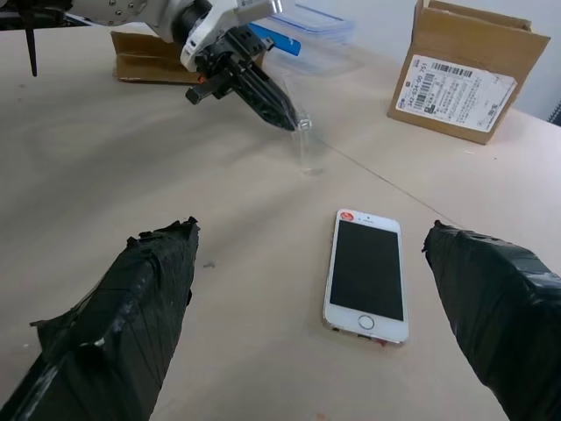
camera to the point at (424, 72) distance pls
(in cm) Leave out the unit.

41.2

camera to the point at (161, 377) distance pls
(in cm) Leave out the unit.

7.5

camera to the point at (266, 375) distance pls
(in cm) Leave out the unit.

18.7

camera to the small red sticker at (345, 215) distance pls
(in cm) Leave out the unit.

29.1

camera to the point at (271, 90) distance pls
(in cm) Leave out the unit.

32.7

